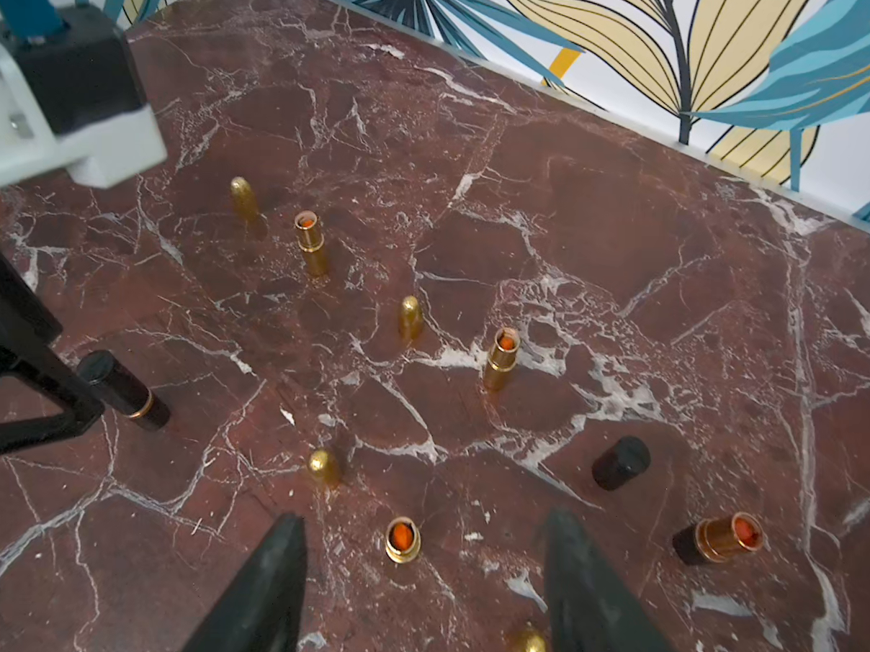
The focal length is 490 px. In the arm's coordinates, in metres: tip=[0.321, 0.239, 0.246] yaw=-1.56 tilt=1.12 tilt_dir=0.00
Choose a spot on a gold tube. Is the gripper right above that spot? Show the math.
Gold tube: pixel (503, 350)
Spot straight below the gripper: (409, 620)
Gap right in the picture ≈ 0.055 m
Gap up in the picture ≈ 0.128 m
Picture right, in the arm's axes = (cos(yaw), sin(yaw)) = (cos(-1.56), sin(-1.56)) = (0.011, -1.000)
Picture up, in the arm's axes = (-sin(yaw), cos(yaw)) = (1.000, 0.011)
Move = gap right × picture right + gap up × picture up = 0.055 × (0.011, -1.000) + 0.128 × (1.000, 0.011) = (0.129, -0.054) m
New position = tip + move = (0.321, 0.239) + (0.129, -0.054) = (0.450, 0.185) m
Length of the move = √(0.129² + (-0.054)²) = 0.140 m
Lined up (within 0.02 m)? 0.140 ≥ 0.02, so no
